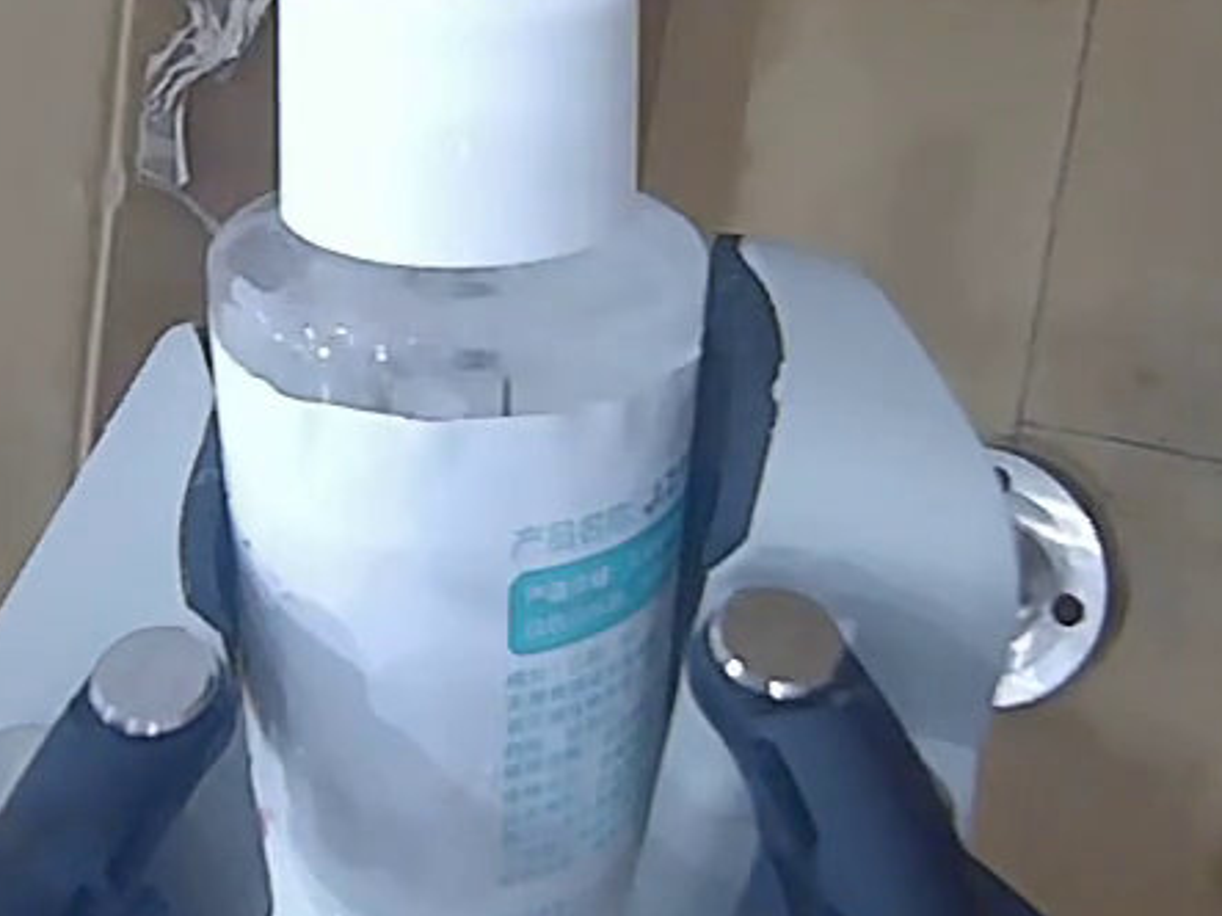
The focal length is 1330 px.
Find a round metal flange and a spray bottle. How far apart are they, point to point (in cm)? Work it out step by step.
Round metal flange: pixel (1074, 597), depth ≈ 26.3 cm
Spray bottle: pixel (462, 315), depth ≈ 9.5 cm
Offset in the image plane ≈ 13.3 cm
Depth offset = 26.3 − 9.5 = 16.8 cm
Straight-line distance = √(offset in the image plane² + depth offset²) = √(13.3² + 16.8²) = 21.4 cm
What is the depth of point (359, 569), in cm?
10.0
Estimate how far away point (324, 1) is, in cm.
9.2
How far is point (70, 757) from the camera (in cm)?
8.2
